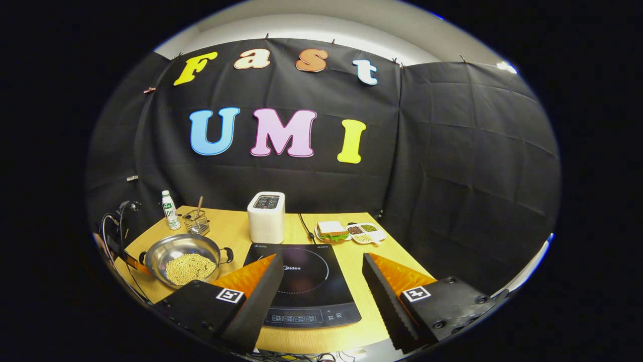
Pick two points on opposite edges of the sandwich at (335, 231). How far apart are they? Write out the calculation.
True size ≈ 11.9 cm
Opposite edges: (317, 231), (347, 231)
Size in pixels = 347 − 317 = 30 px
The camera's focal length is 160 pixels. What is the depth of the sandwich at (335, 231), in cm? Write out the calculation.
Depth = focal length × true size / size in pixels = 160 × 11.9 / 30 = 63.5 cm
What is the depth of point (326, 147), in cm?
94.5
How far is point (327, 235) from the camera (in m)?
0.596
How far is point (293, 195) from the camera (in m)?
0.972
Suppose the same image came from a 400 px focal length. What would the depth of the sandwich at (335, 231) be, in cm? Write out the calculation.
Depth = focal length × true size / size in pixels = 400 × 11.9 / 30 = 158.7 cm
